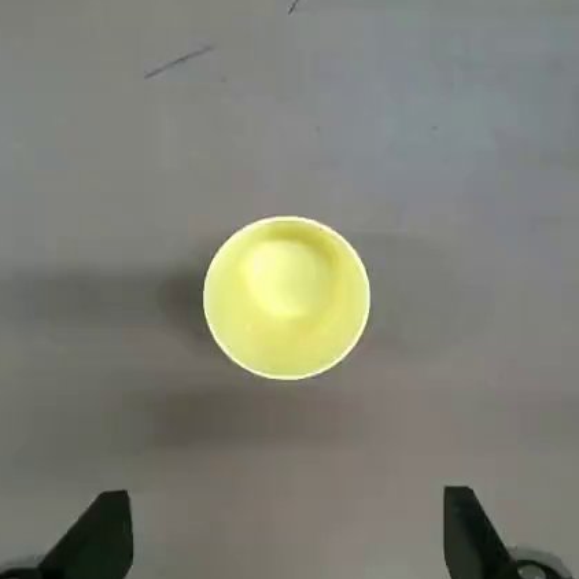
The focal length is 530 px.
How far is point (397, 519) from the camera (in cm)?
35.4
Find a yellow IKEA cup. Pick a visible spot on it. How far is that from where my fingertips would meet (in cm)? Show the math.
Where the fingertips would meet: at (292, 490), depth ≈ 15.6 cm
Yellow IKEA cup: at (288, 301), depth ≈ 31.8 cm
Forward = object depth - fingertip depth = 31.8 - 15.6 = 16.2 cm
Right of the fingertips ≈ -1.1 cm
Down from the fingertips ≈ -5.6 cm
Total distance = √(forward² + right² + down²) = √(16.2² + (-1.1)² + (-5.6)²) = 17.2 cm
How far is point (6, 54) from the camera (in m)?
0.293
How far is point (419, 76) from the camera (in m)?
0.302
